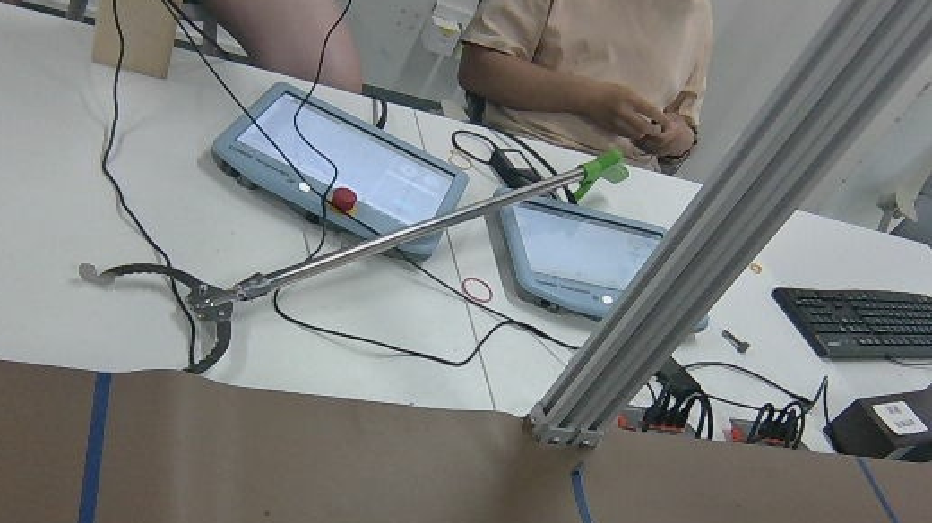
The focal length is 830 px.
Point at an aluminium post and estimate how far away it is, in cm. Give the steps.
Pixel: (733, 246)
Edge pixels: (739, 140), (806, 196)
Span in the image = √((806 − 739)² + (196 − 140)²) = 87 px
Physical span ≈ 6.2 cm
Distance = focal length × physical span ÷ span in the image = 830 × 6.2 ÷ 87 = 59.1 cm
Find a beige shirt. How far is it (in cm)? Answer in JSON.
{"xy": [628, 33], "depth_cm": 160.7}
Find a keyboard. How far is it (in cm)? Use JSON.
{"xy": [879, 319], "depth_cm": 140.6}
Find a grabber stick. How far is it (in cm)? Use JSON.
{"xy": [379, 246], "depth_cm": 96.1}
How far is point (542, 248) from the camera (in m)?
1.133
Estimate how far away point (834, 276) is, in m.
1.492
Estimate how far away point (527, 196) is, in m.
1.134
